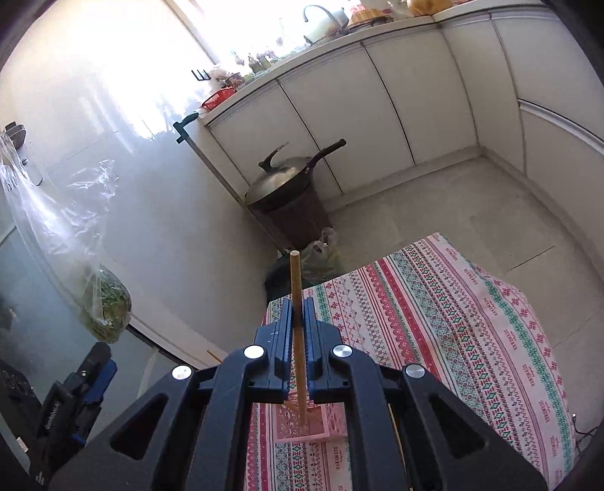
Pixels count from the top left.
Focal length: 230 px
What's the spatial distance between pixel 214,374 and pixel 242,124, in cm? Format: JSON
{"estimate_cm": 108.8}
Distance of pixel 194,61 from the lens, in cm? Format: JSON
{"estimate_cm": 100.0}
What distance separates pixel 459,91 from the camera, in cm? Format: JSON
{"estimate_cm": 69.0}
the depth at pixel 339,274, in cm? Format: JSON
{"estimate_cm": 86.9}
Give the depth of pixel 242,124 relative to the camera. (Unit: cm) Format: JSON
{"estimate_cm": 94.0}
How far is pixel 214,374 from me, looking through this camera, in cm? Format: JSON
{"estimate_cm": 7.5}
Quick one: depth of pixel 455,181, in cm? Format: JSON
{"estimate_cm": 90.0}
